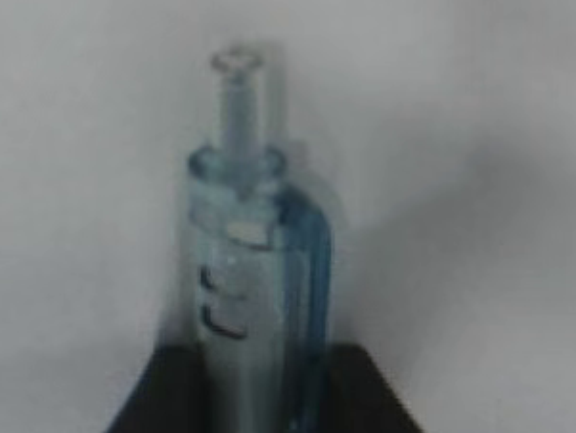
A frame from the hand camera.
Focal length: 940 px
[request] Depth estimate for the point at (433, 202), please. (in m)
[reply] 0.108 meters
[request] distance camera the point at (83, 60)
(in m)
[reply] 0.100 meters
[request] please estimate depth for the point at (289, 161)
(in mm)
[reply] 105 millimeters
